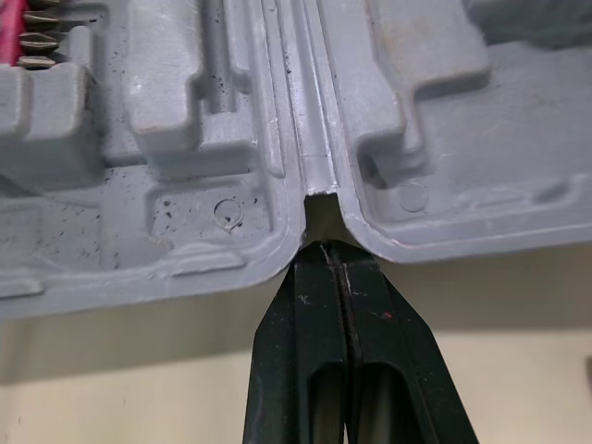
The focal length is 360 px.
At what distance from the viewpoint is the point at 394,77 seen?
0.099 meters

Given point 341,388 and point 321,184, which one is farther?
point 321,184

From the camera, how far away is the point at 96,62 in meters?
0.109

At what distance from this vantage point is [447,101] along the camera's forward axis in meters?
0.104

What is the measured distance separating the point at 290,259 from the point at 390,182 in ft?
0.125

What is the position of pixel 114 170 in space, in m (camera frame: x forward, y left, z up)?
(0.104, 0.052, 0.015)

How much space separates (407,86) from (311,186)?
0.042 metres

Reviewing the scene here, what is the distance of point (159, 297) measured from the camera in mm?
77

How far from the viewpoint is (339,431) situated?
6.2cm

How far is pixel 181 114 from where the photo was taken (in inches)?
3.59

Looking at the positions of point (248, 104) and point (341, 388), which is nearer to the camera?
point (341, 388)

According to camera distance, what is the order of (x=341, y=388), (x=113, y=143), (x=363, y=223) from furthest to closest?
1. (x=113, y=143)
2. (x=363, y=223)
3. (x=341, y=388)

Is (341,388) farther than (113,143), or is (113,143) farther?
(113,143)

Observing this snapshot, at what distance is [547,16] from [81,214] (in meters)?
0.143

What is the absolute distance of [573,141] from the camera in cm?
10.0

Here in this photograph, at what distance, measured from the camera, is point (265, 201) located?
9.5 cm

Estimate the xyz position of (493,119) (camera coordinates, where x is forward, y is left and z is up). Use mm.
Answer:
(103, -56, 30)

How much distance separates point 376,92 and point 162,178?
63mm

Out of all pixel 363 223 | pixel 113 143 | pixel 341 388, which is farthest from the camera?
pixel 113 143

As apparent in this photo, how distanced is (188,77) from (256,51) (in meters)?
0.020

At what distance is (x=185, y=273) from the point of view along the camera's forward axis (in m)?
0.081

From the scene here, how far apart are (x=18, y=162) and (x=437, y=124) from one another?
4.52 inches

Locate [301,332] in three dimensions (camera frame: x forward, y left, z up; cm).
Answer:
(6.1, -0.1, -1.8)
